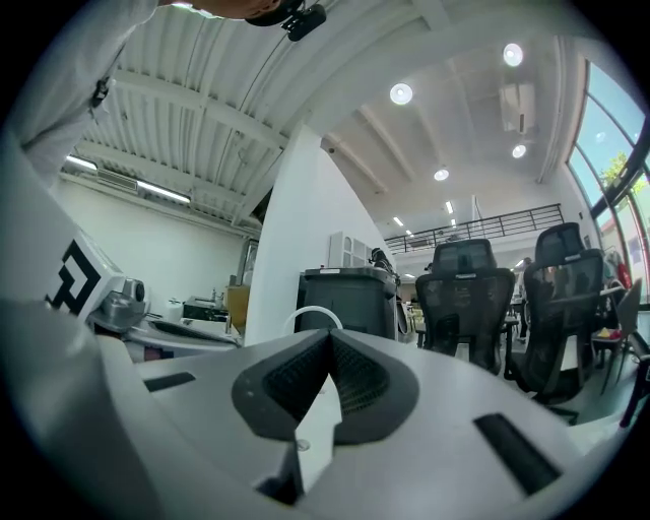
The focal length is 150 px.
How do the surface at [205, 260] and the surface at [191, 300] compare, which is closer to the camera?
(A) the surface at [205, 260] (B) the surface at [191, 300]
(B)
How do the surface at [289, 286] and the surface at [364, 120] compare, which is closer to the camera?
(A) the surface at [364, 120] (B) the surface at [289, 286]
(B)
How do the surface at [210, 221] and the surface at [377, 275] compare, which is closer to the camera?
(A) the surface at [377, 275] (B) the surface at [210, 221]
(A)
